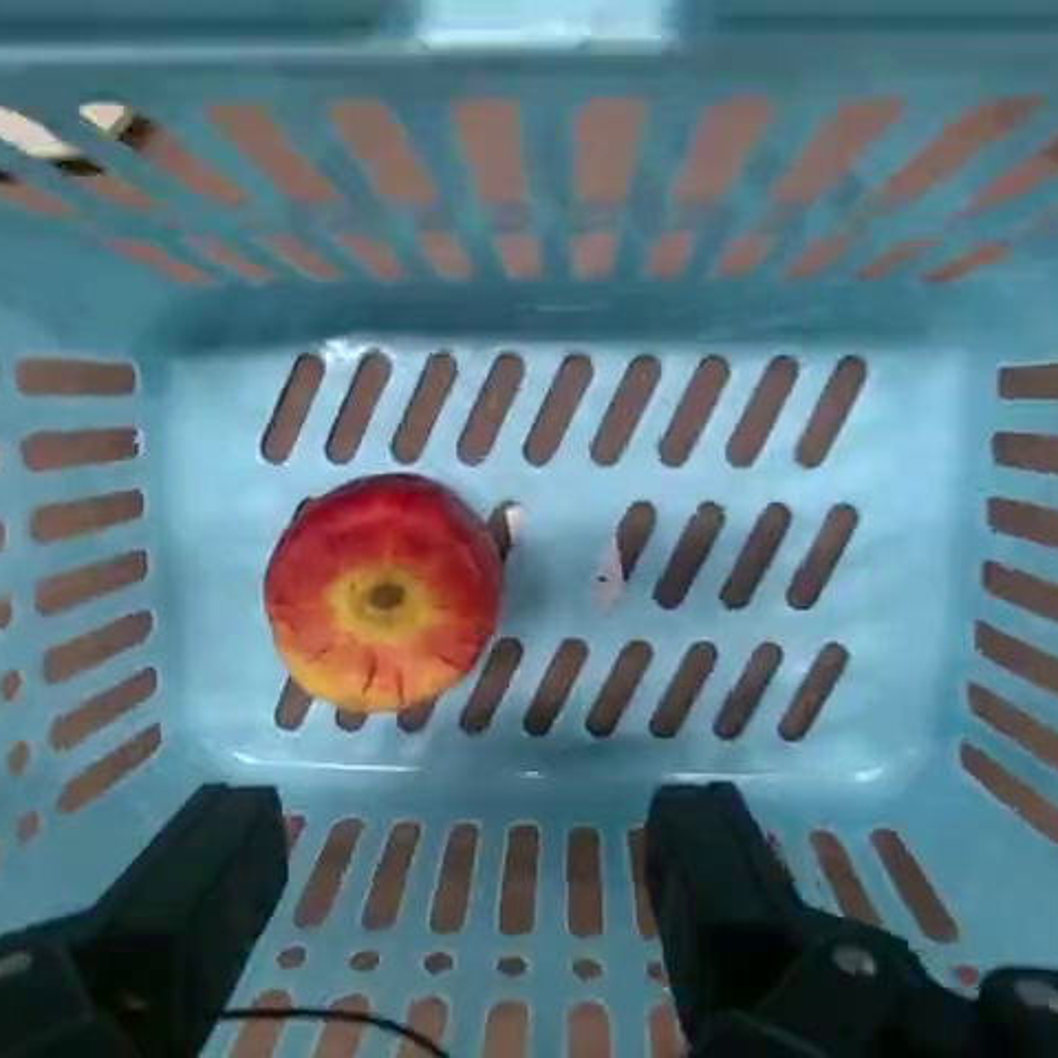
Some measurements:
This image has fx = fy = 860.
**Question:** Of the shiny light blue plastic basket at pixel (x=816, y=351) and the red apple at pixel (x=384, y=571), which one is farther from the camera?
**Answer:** shiny light blue plastic basket

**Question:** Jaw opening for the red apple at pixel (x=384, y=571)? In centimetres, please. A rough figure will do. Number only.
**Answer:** 7

